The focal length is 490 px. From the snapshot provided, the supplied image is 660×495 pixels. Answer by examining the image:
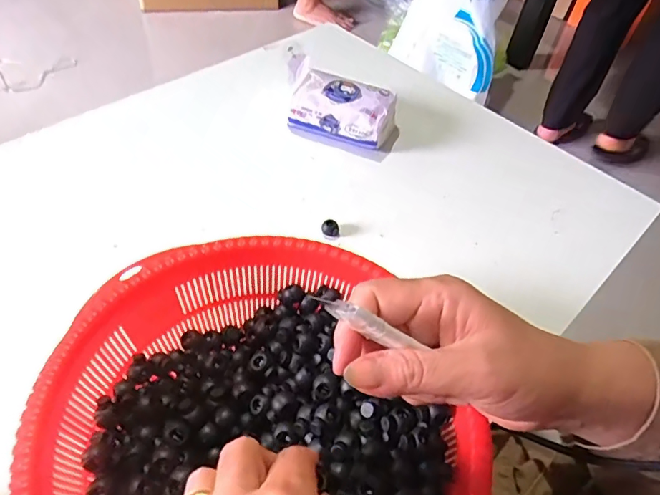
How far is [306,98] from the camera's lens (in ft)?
1.704

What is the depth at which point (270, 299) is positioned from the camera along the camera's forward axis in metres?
0.355

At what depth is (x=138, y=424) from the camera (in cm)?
29.2

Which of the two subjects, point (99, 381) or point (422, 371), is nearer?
point (422, 371)

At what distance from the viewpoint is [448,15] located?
1.175m

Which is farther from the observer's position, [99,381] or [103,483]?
[99,381]

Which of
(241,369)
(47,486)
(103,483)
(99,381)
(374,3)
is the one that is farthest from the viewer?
(374,3)

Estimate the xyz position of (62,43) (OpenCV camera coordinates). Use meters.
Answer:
(-0.849, -0.647, 1.552)

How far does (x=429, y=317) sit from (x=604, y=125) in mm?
1600

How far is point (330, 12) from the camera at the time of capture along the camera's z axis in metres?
1.611

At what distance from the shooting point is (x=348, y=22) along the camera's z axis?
164.3 cm

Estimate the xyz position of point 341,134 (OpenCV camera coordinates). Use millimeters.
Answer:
(12, -122, 525)

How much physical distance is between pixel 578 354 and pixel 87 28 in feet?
5.858

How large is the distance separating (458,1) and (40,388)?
1183mm

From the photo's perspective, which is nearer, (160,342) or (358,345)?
(358,345)

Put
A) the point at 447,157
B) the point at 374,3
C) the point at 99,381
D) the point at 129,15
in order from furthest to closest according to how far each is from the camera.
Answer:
the point at 374,3
the point at 129,15
the point at 447,157
the point at 99,381

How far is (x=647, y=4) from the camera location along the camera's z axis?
1.216 m

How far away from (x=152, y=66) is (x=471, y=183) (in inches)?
59.22

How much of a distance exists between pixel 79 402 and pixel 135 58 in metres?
1.639

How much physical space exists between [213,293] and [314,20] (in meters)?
1.525

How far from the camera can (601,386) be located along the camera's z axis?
0.744 ft

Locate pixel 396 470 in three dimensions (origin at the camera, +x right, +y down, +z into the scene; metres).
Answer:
(0.036, 0.120, 0.262)

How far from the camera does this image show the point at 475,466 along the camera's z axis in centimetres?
24.8
